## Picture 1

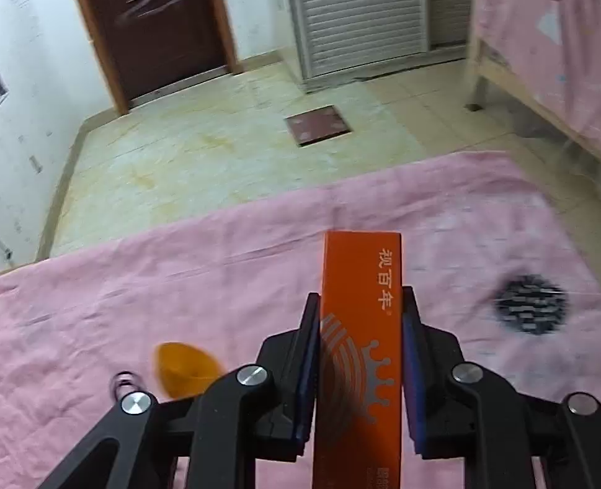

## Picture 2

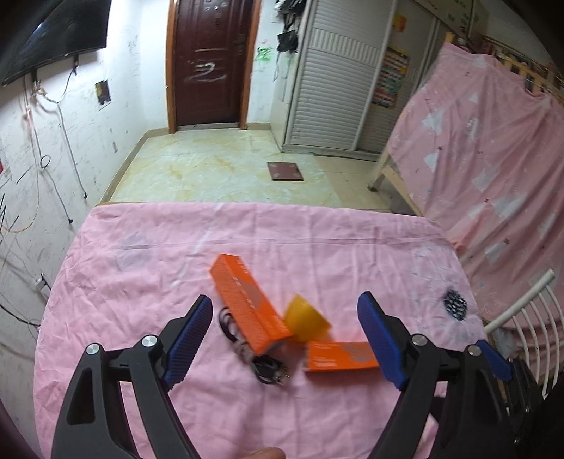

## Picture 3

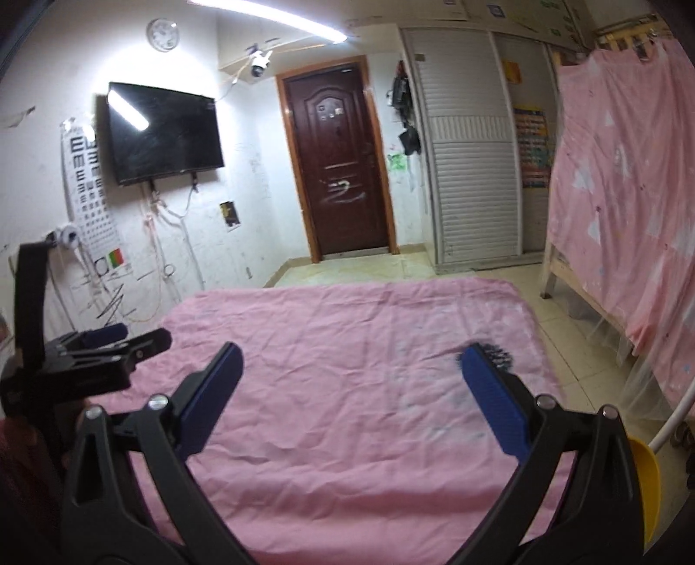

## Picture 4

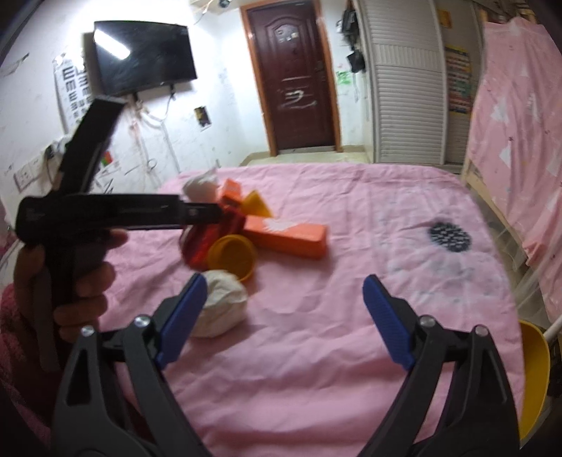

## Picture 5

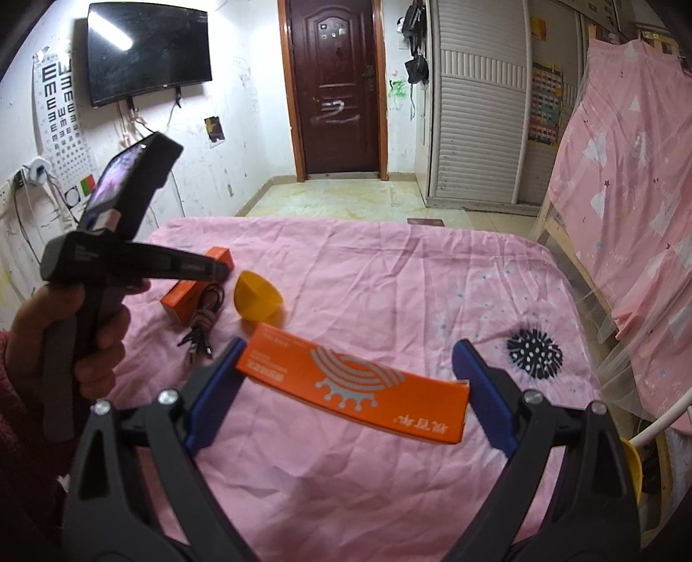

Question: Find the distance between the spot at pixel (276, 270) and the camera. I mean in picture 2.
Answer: The camera is 217 mm from the spot at pixel (276, 270).

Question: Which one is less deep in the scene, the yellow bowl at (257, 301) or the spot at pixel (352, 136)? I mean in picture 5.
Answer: The yellow bowl at (257, 301), it seems.

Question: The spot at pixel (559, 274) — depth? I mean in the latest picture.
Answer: The depth is 226 mm.

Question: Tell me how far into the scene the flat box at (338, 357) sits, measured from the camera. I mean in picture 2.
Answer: That's 147 mm.

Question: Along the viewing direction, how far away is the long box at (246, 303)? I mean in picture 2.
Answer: Its depth is about 159 mm.

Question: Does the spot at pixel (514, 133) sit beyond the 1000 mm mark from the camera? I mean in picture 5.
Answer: Yes.

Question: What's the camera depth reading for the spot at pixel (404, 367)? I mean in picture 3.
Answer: That's 233 mm.

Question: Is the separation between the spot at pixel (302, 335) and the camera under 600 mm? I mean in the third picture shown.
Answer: Yes.

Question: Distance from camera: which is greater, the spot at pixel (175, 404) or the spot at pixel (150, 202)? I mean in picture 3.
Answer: The spot at pixel (150, 202).

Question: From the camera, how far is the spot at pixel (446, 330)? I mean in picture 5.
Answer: The spot at pixel (446, 330) sits about 191 mm away.

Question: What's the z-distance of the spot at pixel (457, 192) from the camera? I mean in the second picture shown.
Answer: I'd say 976 mm.

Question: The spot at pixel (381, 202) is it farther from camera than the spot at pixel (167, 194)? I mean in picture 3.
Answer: Yes.

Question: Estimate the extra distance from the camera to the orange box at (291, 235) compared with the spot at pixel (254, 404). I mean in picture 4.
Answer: By about 98 mm.

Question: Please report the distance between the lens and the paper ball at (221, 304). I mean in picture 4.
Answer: About 138 mm.

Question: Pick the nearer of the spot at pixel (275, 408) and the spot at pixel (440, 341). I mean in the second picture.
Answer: the spot at pixel (275, 408)

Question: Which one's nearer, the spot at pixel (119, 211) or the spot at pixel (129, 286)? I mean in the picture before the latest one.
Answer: The spot at pixel (119, 211) is nearer the lens.

